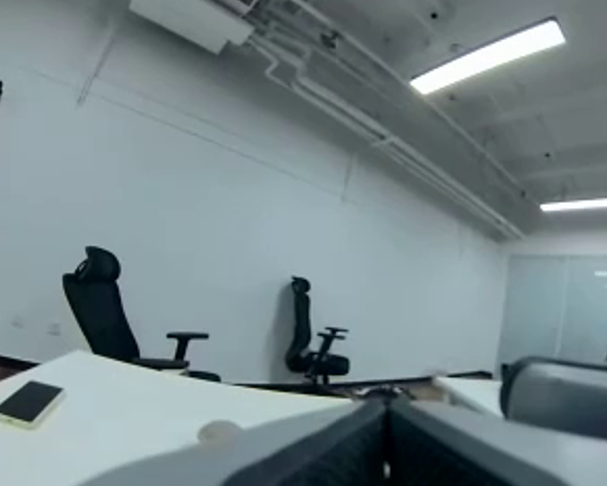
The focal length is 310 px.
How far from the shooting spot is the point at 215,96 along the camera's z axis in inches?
101.20

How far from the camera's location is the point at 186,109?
2.451 meters

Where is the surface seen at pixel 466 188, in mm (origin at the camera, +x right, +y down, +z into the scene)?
(1938, -673, 3408)

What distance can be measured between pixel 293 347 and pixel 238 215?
1.172 m

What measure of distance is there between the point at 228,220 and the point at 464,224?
3.427 m

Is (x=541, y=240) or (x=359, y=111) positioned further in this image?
(x=541, y=240)

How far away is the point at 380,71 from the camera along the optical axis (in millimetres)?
2778

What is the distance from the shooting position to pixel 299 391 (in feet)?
8.946

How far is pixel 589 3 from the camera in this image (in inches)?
55.40

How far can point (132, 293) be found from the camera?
223.6cm

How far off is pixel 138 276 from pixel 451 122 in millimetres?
2884

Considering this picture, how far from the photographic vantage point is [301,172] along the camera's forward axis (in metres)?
2.958

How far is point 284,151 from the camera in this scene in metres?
2.879

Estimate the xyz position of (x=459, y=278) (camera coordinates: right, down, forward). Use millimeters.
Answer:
(2261, 528, 4165)

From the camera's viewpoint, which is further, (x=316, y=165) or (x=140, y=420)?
(x=316, y=165)

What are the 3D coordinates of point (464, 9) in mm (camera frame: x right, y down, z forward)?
(1212, -1951, 1990)

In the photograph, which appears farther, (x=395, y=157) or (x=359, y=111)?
(x=395, y=157)

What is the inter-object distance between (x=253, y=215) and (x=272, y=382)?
4.871ft

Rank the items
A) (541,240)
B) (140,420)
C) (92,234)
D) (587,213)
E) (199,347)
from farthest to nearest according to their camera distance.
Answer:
(541,240), (587,213), (199,347), (92,234), (140,420)

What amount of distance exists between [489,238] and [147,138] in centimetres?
494.9

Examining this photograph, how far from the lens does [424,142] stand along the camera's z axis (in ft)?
11.026

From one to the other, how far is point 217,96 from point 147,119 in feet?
2.036

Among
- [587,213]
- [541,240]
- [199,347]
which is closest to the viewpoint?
[199,347]
